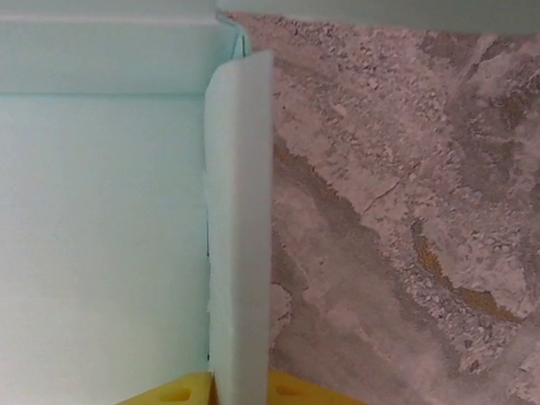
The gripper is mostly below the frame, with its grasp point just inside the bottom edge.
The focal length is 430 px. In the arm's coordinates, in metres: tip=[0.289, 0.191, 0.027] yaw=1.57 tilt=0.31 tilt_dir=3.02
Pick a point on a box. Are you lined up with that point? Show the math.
Box: at (76, 120)
Spot straight below the gripper: (234, 392)
Offset right in the picture ≈ -0.033 m
Offset up in the picture ≈ 0.060 m
Picture right, in the arm's axes = (cos(yaw), sin(yaw)) = (cos(1.57), sin(1.57)) = (0.001, 1.000)
Picture up, in the arm's axes = (-sin(yaw), cos(yaw)) = (-1.000, 0.001)
Move = offset right × picture right + offset up × picture up = -0.033 × (0.001, 1.000) + 0.060 × (-1.000, 0.001) = (-0.060, -0.033) m
Target = tip + move = (0.289, 0.191) + (-0.060, -0.033) = (0.229, 0.158) m
Distance to move = √((-0.060)² + (-0.033)²) = 0.068 m
Lined up (within 0.02 m)? 0.068 ≥ 0.02, so no
